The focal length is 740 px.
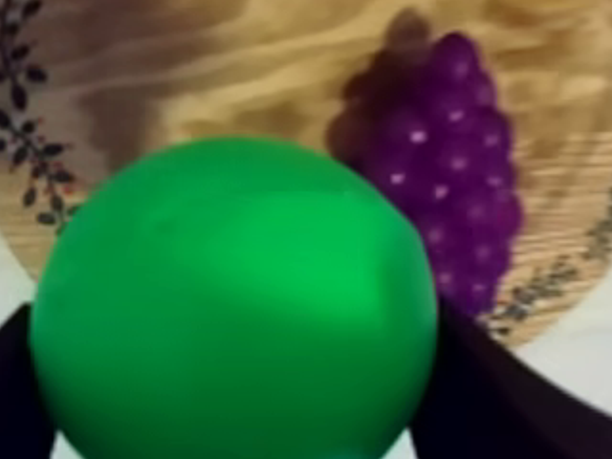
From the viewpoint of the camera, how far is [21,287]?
0.984 feet

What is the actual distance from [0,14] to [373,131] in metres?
0.148

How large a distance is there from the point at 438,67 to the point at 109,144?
0.431 feet

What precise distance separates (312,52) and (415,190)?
68mm

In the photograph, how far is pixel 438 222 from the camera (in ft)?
0.918

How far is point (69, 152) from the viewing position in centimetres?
28.0

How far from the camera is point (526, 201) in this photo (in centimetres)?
33.1

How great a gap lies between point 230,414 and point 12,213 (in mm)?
211

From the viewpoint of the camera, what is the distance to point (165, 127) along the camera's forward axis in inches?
11.30

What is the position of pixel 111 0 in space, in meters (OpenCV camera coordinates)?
(-0.072, -0.085, 0.261)

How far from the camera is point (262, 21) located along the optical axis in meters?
0.278

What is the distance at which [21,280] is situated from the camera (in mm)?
299

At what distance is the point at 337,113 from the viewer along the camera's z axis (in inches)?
11.63

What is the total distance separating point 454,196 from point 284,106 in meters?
0.076

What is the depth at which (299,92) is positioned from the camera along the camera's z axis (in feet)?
0.955

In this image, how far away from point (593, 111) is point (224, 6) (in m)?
0.174

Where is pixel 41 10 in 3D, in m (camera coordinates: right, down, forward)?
(-0.097, -0.081, 0.254)

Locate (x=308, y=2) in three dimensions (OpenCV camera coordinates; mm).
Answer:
(2, -87, 277)
